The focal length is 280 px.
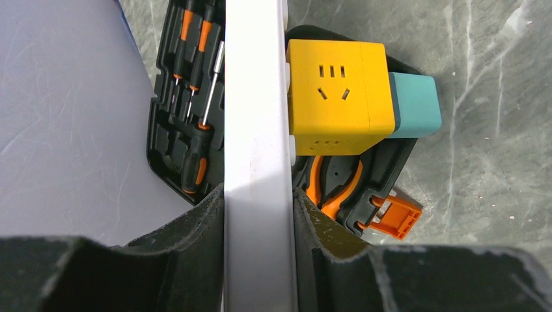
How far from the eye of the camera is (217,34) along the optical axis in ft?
0.978

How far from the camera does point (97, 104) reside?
14.90 inches

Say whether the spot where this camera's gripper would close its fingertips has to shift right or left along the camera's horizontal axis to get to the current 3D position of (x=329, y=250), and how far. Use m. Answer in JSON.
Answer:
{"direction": "right", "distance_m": 0.019}

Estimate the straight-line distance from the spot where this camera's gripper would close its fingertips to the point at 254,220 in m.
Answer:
0.034

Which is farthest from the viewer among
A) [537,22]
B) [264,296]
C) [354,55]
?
[537,22]

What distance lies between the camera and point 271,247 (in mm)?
114

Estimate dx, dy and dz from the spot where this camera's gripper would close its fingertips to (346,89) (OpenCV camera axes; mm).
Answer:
(47, -57, 11)

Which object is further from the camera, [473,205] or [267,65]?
[473,205]

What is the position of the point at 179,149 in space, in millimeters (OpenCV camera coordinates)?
(-127, -11, 375)

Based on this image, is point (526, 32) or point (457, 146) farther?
point (457, 146)

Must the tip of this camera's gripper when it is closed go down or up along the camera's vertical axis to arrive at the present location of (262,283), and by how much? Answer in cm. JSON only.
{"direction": "down", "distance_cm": 3.3}

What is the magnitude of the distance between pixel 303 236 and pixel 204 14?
292 mm

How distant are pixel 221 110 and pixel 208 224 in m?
0.245

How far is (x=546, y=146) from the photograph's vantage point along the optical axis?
20.5cm

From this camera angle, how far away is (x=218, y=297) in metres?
0.105

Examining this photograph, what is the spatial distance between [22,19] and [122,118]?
154mm

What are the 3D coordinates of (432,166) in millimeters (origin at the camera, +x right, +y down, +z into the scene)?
(139, 8, 247)

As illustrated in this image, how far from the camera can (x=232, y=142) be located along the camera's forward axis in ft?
0.408

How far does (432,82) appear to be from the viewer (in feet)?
0.632

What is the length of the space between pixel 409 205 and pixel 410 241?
41mm

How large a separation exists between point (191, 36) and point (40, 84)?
0.192 metres

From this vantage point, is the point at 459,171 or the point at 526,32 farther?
the point at 459,171

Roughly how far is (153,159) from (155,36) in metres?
0.171

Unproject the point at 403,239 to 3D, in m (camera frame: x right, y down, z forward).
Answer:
(0.126, 0.081, 0.275)

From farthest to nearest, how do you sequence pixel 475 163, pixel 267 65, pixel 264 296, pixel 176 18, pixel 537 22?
pixel 176 18
pixel 475 163
pixel 537 22
pixel 267 65
pixel 264 296

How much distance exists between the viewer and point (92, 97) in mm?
375

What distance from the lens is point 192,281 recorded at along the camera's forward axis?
72 mm
